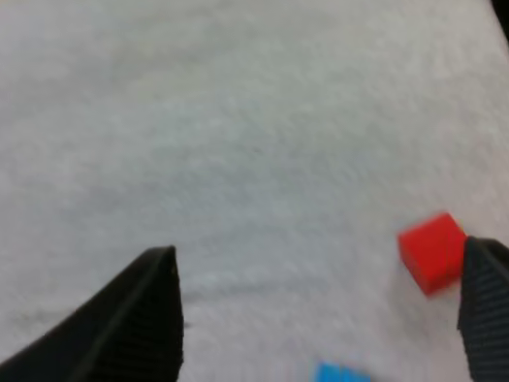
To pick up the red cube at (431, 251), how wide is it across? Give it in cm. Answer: 4.7 cm
